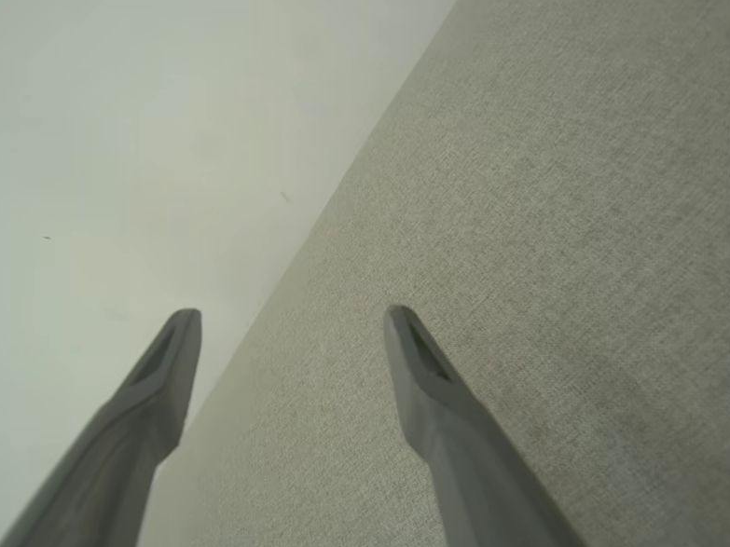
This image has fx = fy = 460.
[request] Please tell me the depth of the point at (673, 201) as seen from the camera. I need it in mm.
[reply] 156
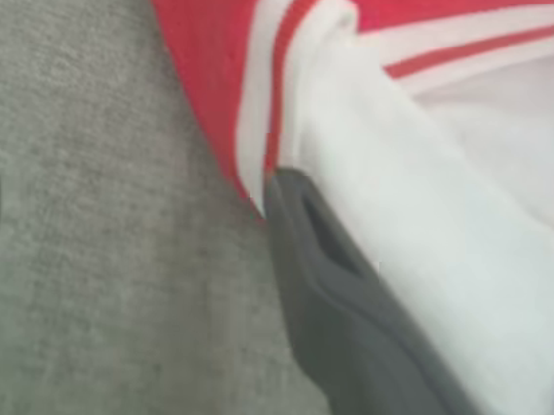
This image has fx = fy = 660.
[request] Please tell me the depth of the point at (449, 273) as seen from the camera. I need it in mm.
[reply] 111
